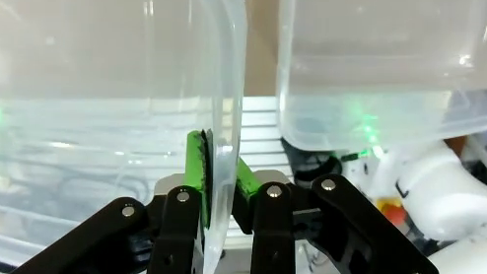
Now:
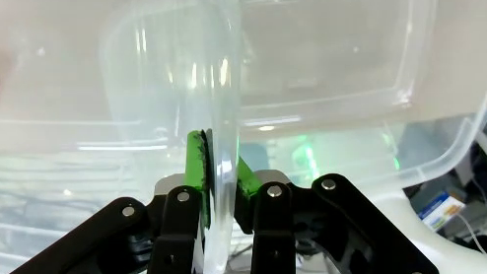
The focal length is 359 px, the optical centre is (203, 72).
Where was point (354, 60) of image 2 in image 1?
[433, 20]
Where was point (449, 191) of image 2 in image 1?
hidden
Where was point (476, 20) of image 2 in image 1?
out of view
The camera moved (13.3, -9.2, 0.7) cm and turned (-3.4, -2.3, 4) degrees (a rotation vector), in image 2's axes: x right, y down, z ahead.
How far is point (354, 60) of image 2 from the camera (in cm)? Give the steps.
In image 1: (433, 20)
Lens distortion: too large to triangulate
Depth by eye ≈ 34.6 cm
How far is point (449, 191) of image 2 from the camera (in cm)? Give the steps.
In image 1: hidden, so can't triangulate
Depth by eye ≈ 121.0 cm
